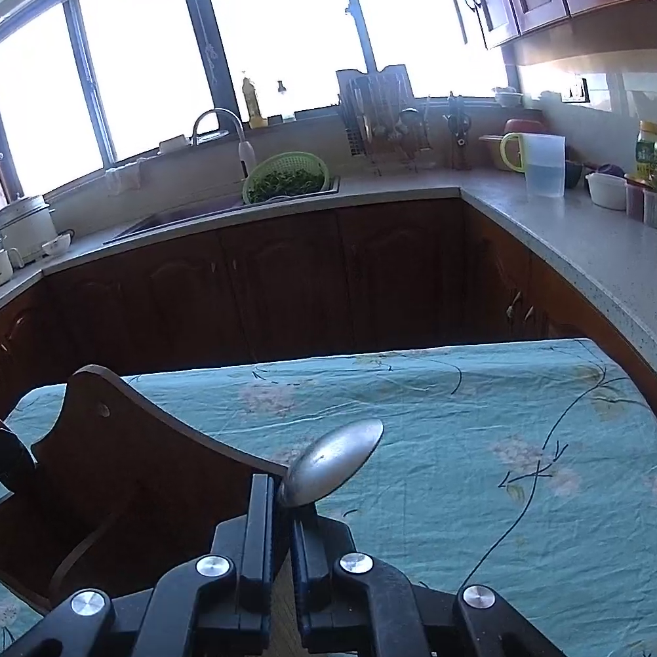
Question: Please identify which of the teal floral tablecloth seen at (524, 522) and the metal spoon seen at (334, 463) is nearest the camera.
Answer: metal spoon

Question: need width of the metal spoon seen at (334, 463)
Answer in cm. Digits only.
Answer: 1.3

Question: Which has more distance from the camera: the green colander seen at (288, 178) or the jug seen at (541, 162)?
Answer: green colander

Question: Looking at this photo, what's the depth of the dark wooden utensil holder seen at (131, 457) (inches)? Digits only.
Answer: 5.7

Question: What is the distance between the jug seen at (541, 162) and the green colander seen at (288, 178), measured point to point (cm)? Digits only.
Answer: 82.3

